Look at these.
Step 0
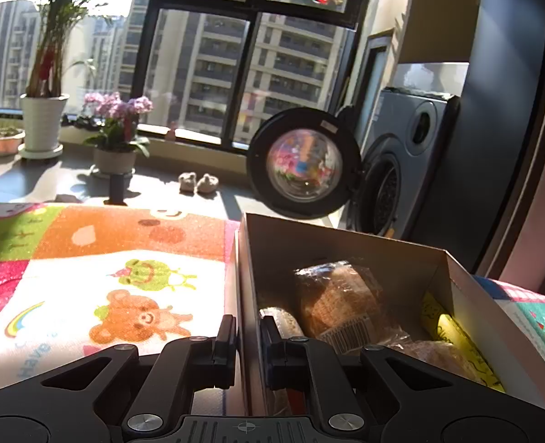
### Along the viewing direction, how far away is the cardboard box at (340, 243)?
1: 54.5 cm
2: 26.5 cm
2

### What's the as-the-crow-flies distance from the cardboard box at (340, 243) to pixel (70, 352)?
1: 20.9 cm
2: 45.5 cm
1

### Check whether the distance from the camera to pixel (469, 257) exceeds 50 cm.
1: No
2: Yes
2

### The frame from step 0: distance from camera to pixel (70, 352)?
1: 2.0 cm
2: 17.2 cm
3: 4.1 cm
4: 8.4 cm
2

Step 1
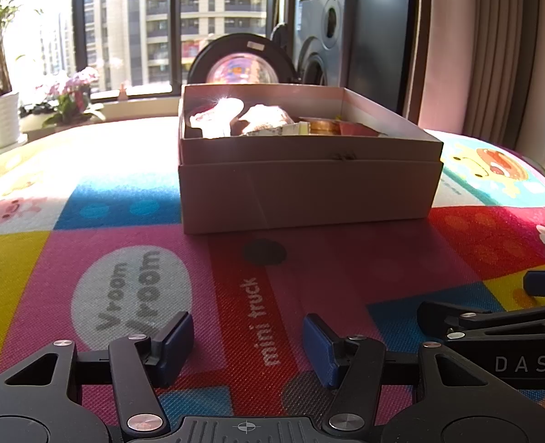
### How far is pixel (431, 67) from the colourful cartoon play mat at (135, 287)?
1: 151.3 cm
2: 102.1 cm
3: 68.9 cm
3

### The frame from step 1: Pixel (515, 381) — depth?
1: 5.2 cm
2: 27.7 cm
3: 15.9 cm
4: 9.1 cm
4

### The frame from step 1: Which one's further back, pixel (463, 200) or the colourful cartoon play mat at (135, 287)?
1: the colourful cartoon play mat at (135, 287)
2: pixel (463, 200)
2

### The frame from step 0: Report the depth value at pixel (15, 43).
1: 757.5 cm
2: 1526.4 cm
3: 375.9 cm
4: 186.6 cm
4

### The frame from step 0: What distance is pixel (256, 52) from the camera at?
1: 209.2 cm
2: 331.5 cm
1

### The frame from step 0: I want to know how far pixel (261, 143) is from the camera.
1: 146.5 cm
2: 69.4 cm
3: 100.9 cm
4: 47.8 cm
1

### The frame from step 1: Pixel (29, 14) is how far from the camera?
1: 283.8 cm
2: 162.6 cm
2

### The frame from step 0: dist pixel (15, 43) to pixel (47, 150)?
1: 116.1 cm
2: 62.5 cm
1

